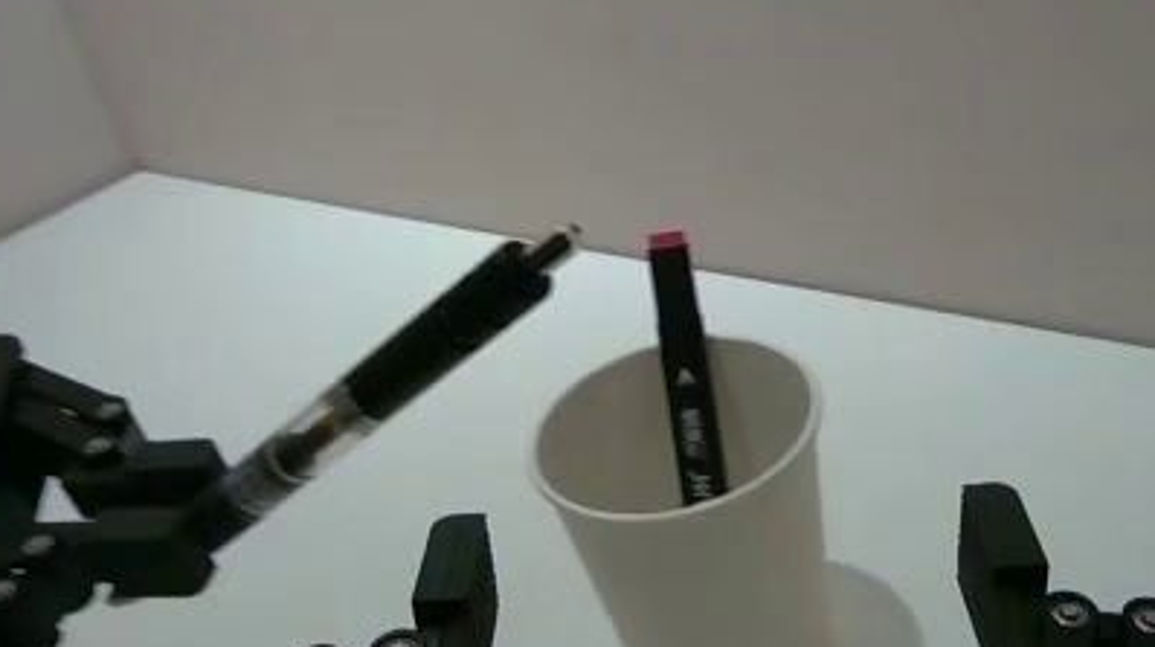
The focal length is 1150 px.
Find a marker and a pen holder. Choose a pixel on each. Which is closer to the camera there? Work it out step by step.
Marker: pixel (668, 256), depth ~ 37.2 cm
Pen holder: pixel (715, 587), depth ~ 32.1 cm
Comparison: 32.1 < 37.2
Answer: pen holder
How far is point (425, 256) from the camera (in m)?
0.730
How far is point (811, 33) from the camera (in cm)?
54.8
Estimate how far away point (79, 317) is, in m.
0.755
